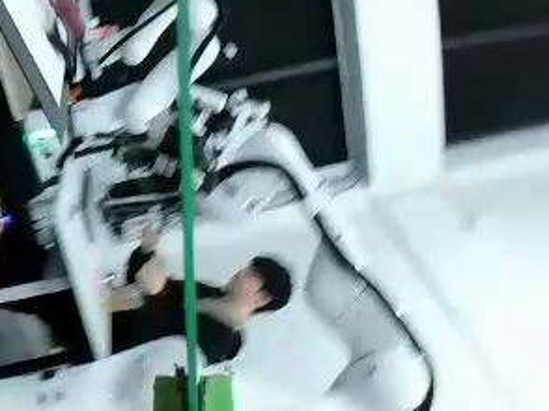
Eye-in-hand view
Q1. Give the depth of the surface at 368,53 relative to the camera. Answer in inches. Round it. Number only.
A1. 199

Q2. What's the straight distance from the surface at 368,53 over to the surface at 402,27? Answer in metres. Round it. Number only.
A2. 0.34

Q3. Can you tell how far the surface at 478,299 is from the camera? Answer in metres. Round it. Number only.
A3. 4.21

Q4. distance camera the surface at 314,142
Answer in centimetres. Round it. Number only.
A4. 570

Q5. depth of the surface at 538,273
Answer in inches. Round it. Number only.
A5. 171

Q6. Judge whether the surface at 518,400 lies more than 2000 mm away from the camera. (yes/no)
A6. Yes.

